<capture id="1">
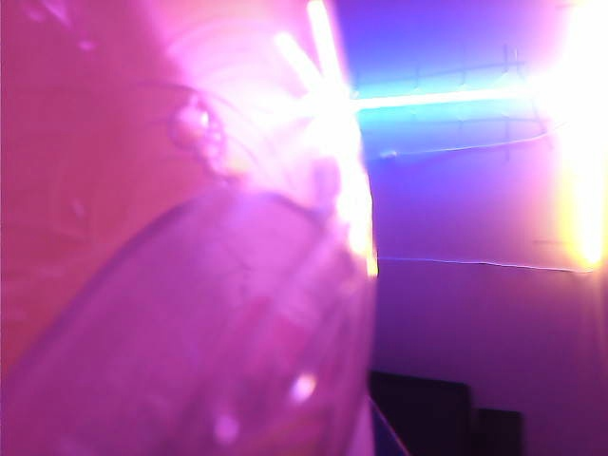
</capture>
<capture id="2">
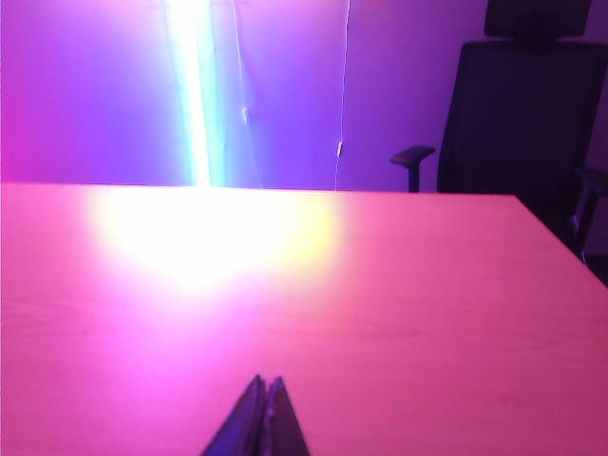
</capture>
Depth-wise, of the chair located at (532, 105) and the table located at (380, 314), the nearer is the table.
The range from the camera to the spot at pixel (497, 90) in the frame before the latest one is 157 centimetres.
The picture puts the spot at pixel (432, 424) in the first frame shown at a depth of 147 centimetres.
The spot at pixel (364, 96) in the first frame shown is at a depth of 171 centimetres.
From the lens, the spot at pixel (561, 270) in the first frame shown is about 155 centimetres away.
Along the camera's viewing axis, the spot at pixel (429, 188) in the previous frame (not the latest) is 168 centimetres out.
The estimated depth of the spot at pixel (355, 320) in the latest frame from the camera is 40 centimetres.
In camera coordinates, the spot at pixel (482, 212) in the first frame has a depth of 163 centimetres.
